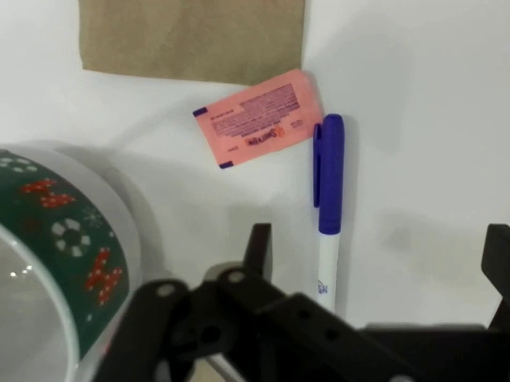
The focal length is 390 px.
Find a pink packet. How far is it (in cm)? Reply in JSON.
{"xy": [265, 118], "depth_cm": 20.3}
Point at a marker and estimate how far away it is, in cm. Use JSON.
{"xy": [329, 132], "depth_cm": 19.7}
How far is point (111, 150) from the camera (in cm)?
21.3
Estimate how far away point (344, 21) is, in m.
0.190
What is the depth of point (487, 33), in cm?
19.0
